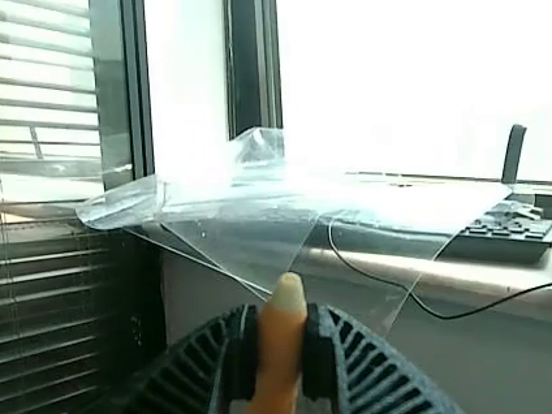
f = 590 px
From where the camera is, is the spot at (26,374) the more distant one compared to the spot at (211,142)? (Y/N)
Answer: N.
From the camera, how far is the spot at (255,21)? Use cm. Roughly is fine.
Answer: ~102 cm.
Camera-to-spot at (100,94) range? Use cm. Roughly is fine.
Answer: ~93 cm.
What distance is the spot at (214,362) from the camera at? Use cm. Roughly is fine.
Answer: ~11 cm.
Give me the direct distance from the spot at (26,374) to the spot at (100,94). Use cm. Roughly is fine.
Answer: ~42 cm.
